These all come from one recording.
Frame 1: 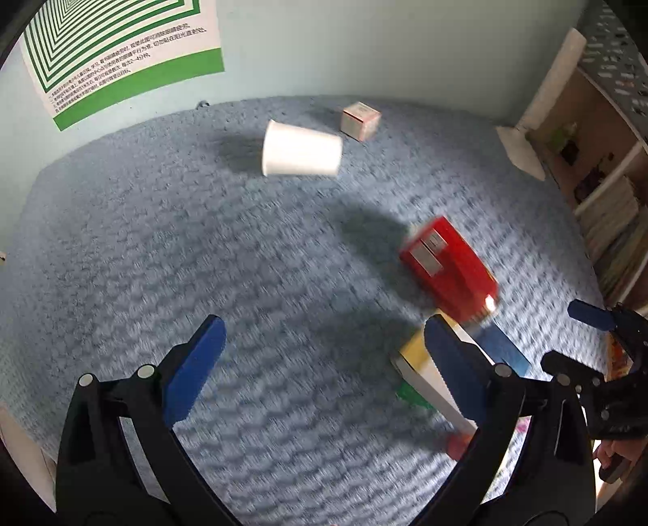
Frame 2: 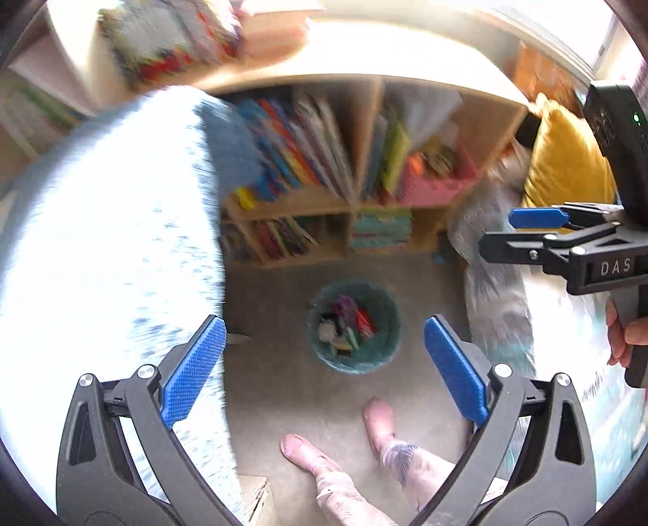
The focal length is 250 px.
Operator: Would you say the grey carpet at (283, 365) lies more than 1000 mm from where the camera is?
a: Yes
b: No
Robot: b
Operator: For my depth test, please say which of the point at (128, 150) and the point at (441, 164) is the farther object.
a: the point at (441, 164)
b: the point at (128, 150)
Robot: a
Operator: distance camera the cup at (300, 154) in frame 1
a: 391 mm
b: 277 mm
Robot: b
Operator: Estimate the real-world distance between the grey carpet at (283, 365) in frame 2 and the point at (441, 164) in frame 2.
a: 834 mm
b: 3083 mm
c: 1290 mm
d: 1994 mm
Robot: a
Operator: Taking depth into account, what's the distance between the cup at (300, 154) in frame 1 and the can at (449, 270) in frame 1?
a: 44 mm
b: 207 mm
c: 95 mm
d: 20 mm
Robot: b
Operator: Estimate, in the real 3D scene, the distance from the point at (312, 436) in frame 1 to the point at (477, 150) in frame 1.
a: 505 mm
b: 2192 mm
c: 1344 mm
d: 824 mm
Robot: a
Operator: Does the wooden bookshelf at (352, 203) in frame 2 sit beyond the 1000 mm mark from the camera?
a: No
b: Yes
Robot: a
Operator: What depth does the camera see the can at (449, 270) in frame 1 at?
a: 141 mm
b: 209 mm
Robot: b
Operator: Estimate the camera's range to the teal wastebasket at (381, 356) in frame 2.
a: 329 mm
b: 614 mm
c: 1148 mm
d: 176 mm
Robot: b
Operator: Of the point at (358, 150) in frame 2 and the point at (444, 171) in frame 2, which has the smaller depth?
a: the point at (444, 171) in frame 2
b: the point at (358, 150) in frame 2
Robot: b
